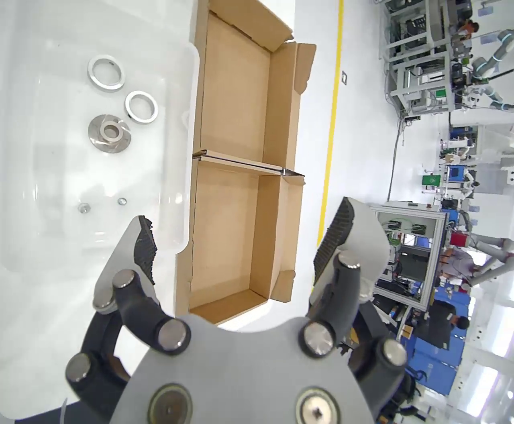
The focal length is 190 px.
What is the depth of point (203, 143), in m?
0.388
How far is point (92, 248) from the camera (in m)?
0.296
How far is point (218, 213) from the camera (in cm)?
43.3
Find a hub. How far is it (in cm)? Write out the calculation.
Pixel: (109, 133)
Endpoints: (109, 114), (109, 153)
Apparent span = 153 - 114 = 39 px
Actual span: about 5.8 cm
Distance = focal length * actual span / apparent span = 190 * 5.8 / 39 = 28.3 cm
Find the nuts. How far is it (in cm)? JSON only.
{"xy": [83, 207], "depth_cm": 28.4}
